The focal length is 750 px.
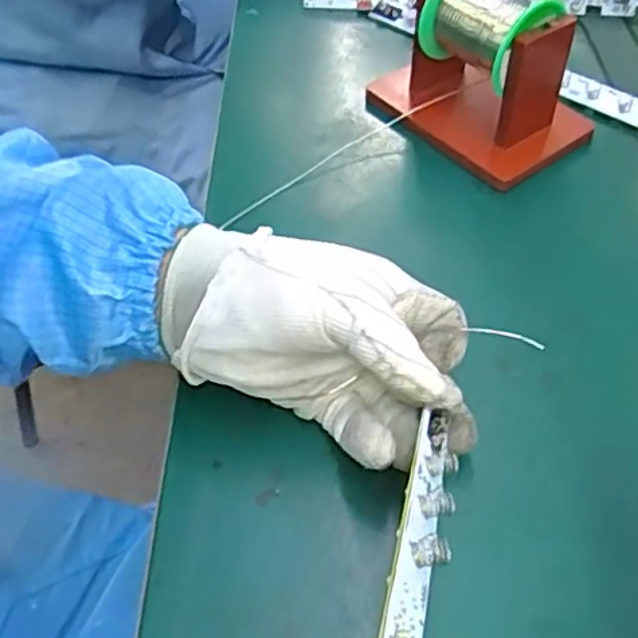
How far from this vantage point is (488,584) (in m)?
0.326

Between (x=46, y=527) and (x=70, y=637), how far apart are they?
0.337 ft

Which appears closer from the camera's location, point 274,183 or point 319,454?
point 319,454

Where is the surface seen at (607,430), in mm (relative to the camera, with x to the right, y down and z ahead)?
(142, 54, 364)

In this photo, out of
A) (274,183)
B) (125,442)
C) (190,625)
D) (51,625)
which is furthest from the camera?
(125,442)

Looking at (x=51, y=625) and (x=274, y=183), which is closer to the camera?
(x=51, y=625)

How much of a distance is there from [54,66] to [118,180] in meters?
0.530

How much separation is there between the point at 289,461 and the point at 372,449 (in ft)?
0.172

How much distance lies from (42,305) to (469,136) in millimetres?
301

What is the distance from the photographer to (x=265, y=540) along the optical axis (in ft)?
1.079

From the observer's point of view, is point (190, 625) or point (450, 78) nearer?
point (190, 625)

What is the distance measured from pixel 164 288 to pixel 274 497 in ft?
0.342

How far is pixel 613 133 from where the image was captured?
20.53 inches

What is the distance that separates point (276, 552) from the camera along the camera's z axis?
0.326 m

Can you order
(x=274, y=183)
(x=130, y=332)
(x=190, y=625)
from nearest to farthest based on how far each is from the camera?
(x=190, y=625) → (x=130, y=332) → (x=274, y=183)

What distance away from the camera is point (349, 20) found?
2.048ft

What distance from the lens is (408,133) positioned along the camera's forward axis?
510 millimetres

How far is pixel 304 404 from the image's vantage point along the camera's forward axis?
1.167 feet

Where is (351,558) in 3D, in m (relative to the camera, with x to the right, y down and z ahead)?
(0.014, 0.099, 0.324)

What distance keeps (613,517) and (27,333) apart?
0.273 m

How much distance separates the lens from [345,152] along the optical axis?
0.499 m

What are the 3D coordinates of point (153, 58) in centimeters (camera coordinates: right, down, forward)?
(-18.7, -29.6, 83.7)

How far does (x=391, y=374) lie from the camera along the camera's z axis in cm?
32.0
